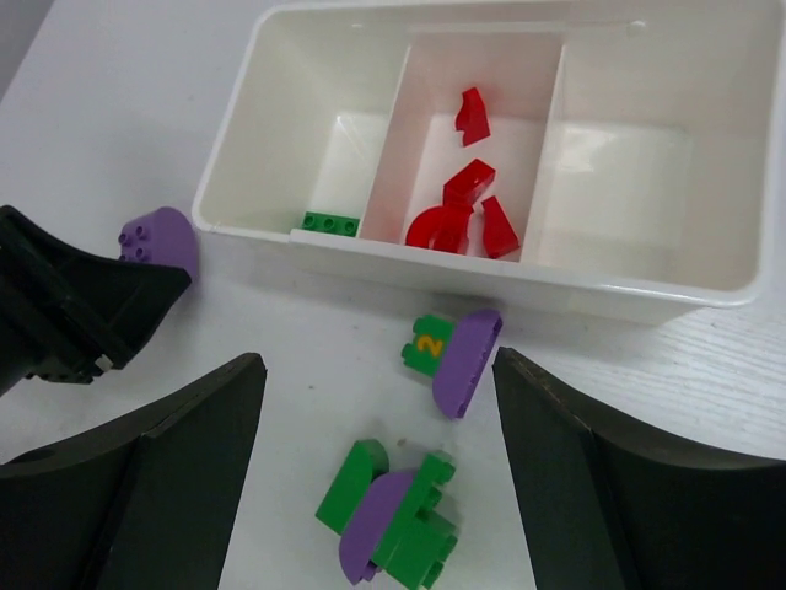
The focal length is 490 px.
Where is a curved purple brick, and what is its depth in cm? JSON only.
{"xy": [464, 357], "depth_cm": 26.2}
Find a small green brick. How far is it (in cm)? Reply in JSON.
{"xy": [328, 221], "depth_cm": 32.5}
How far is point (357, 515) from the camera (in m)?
0.258
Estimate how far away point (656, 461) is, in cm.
6.3
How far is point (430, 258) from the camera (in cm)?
21.3
